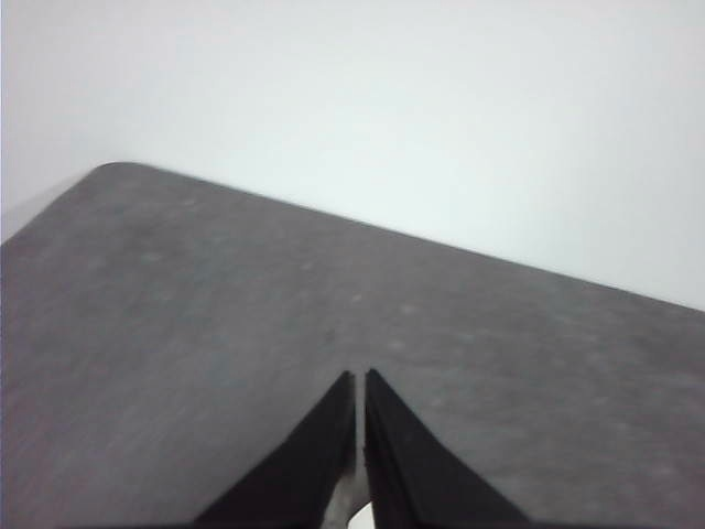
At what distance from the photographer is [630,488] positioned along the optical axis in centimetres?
48.0

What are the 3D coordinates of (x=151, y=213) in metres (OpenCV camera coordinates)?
(-0.263, -0.065, 0.632)

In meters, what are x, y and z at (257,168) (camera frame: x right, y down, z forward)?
(-0.149, -0.140, 0.721)

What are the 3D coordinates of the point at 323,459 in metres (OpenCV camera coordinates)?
(-0.006, 0.032, 0.082)

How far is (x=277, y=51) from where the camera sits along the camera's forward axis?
64.0 centimetres

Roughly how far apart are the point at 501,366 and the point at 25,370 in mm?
466

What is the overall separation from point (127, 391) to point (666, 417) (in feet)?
1.911

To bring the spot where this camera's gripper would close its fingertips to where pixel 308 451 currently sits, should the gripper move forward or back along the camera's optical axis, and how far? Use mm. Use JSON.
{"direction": "back", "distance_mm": 38}

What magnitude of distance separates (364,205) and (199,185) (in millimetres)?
240

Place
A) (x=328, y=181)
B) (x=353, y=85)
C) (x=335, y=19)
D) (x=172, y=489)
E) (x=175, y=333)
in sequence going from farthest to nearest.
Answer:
(x=328, y=181), (x=353, y=85), (x=335, y=19), (x=175, y=333), (x=172, y=489)

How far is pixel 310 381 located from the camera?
47.3cm

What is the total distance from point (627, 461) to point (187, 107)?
0.669 metres

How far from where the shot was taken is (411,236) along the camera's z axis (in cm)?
78.6

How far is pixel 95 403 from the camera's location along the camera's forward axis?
39.1cm

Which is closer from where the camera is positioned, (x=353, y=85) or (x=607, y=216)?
(x=353, y=85)

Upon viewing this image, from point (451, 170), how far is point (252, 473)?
688 millimetres

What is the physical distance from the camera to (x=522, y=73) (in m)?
0.662

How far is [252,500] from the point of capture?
72mm

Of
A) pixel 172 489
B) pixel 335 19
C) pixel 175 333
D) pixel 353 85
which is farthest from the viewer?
pixel 353 85

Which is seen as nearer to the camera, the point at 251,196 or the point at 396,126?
the point at 396,126

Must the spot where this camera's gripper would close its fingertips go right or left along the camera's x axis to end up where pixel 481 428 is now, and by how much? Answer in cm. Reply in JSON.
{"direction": "right", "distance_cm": 11.7}

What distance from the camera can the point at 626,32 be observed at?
0.638 meters

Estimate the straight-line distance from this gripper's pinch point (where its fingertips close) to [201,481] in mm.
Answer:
296

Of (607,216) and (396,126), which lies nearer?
(396,126)

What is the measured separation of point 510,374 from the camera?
572 millimetres

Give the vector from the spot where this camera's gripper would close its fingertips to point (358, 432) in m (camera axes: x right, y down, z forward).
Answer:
(-0.003, 0.118, 0.318)

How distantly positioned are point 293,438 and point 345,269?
56.4 centimetres
